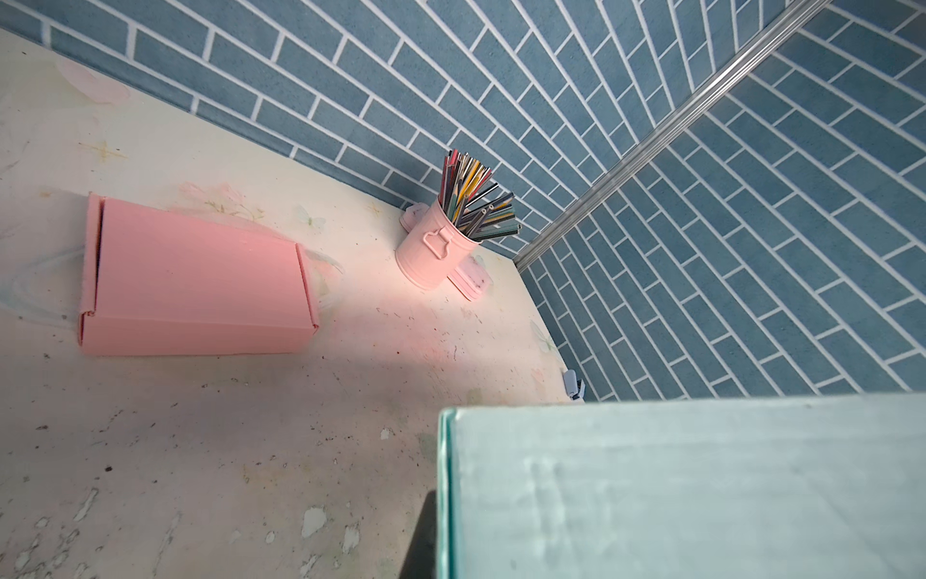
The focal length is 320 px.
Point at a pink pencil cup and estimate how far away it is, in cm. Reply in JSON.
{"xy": [435, 246], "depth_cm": 48.9}
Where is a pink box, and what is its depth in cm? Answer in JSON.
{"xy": [191, 286], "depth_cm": 25.3}
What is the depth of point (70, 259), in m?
0.248
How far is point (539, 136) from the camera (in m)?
0.652
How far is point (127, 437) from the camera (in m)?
0.216
